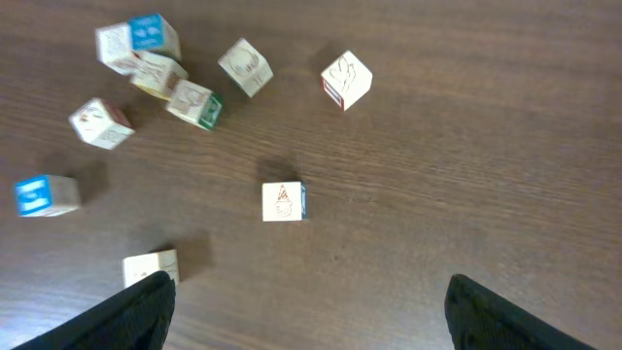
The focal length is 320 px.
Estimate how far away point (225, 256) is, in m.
0.273
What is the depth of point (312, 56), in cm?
29.1
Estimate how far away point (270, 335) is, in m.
0.260
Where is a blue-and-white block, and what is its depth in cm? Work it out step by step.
Pixel: (154, 34)
Edges: (132, 42), (177, 35)
Size in pixels = √((177 − 132)² + (42 − 35)²) = 46 px
Real size ≈ 4.1 cm
Depth = focal length × real size / size in pixels = 320 × 4.1 / 46 = 28.5 cm
